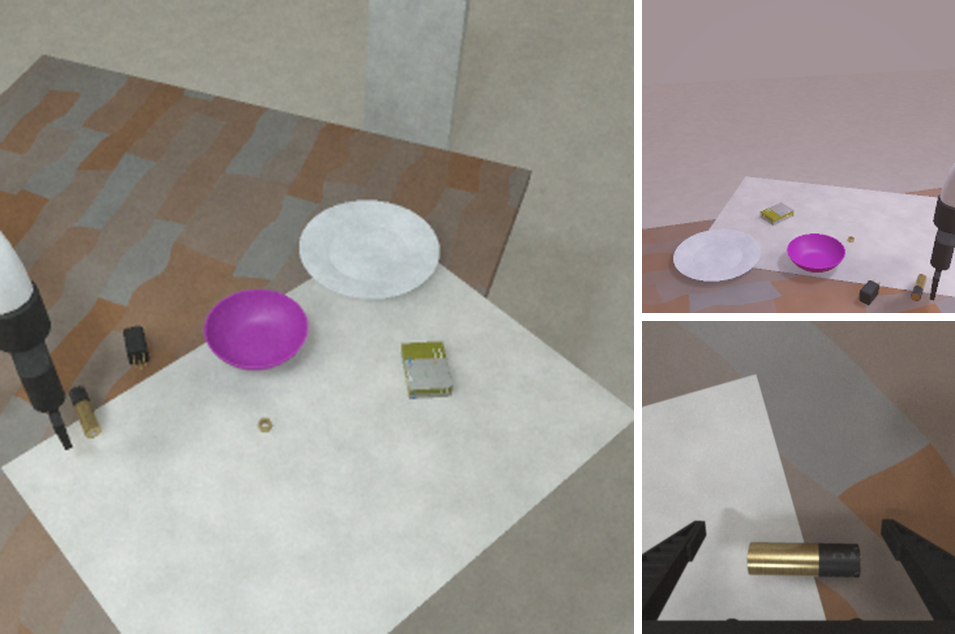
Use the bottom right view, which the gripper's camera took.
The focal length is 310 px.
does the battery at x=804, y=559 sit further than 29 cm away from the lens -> no
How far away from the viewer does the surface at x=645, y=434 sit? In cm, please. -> It's roughly 18.6 cm from the lens.
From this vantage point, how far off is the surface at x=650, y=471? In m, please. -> It's roughly 0.194 m from the lens.
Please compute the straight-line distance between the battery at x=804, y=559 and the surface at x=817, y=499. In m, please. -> Just about 0.039 m.
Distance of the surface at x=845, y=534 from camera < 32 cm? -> yes
